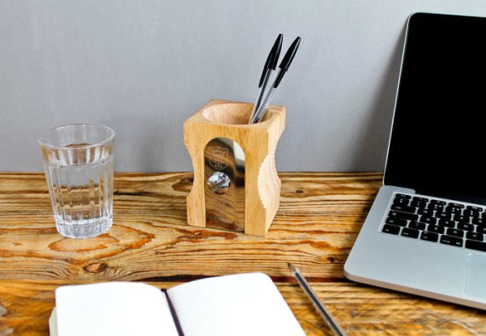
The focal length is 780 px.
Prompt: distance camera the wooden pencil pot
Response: Roughly 682 millimetres

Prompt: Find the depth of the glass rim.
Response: Roughly 707 millimetres

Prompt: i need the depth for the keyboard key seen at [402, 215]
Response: Roughly 702 millimetres

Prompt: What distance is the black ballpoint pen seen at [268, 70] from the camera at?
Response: Roughly 706 millimetres

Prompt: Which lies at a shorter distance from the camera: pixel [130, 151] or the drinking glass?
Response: The drinking glass

